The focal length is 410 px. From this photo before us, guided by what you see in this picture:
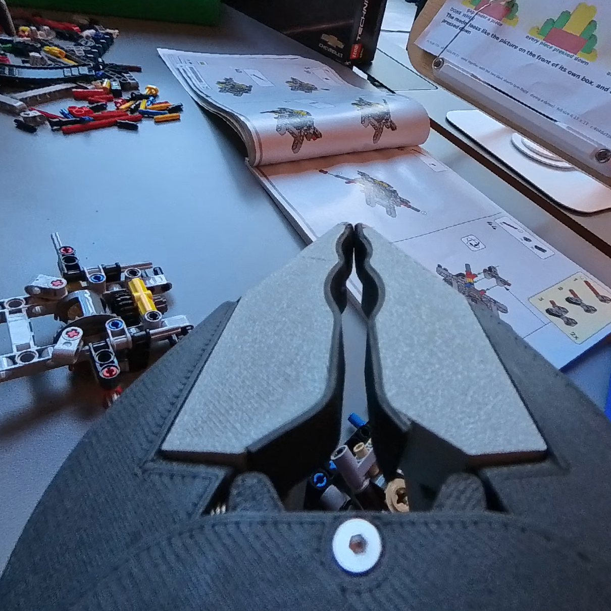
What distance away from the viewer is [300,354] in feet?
0.28

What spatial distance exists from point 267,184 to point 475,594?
30.8 centimetres

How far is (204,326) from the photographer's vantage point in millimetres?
94

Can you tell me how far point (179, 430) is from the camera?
0.240 feet

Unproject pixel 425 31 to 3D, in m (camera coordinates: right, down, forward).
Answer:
(0.134, -0.306, 0.408)

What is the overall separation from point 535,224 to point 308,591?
382 mm

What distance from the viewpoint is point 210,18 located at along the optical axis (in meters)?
0.56

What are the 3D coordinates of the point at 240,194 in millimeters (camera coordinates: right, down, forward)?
(-48, -89, 317)

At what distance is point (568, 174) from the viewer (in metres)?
0.42

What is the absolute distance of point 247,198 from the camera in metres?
0.32

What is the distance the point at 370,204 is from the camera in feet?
1.06

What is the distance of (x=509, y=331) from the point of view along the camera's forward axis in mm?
84

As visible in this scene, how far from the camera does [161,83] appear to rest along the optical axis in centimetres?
42.4

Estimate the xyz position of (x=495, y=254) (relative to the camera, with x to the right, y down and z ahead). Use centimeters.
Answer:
(15.1, -4.2, 30.1)
